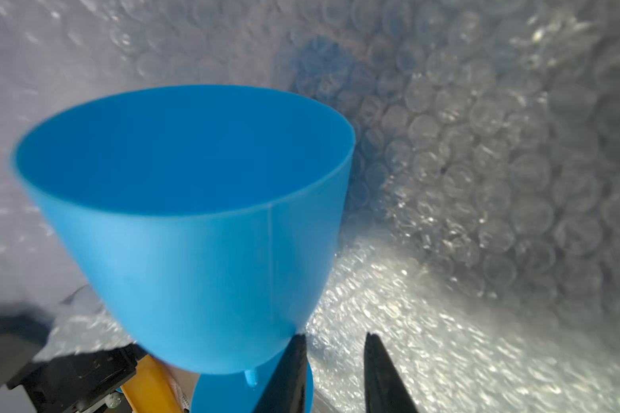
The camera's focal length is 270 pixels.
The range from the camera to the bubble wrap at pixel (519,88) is 70 mm.
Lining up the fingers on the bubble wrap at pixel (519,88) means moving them 48 mm to the right and 81 mm up.
